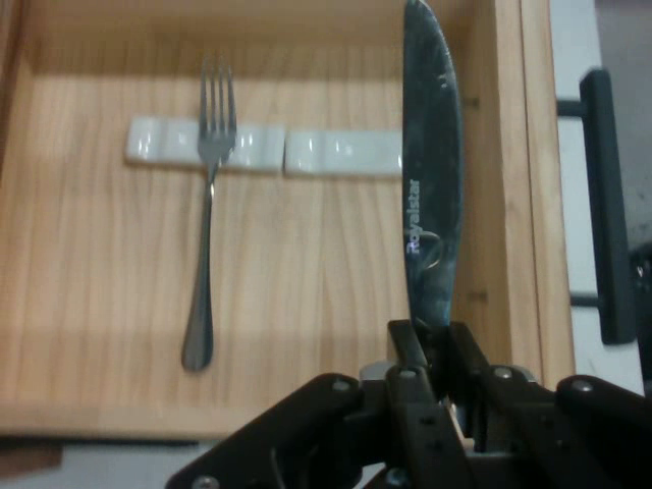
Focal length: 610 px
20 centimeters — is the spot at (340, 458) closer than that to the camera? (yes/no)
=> yes
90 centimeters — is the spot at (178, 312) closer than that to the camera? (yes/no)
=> yes
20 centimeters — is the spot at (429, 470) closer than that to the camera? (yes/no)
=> yes
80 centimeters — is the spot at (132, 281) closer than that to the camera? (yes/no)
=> yes
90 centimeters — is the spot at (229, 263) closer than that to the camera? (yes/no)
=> yes
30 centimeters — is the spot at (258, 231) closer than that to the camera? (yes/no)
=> no
